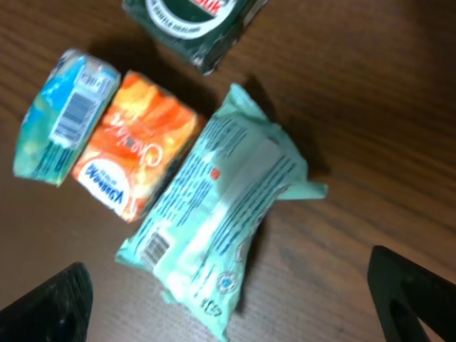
Question: left or right: which way should the packet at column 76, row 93 move to be centred horizontally in the shot?
Answer: Right.

Question: Moving the packet horizontally to reach the mint wipes pack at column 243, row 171: right or left?
Answer: Right.

Question: Does the packet span less than 13 mm in width? Answer yes or no.
Answer: No.

Question: Starting at the mint wipes pack in the picture, would you move down or up to reach the packet?
Answer: Up.

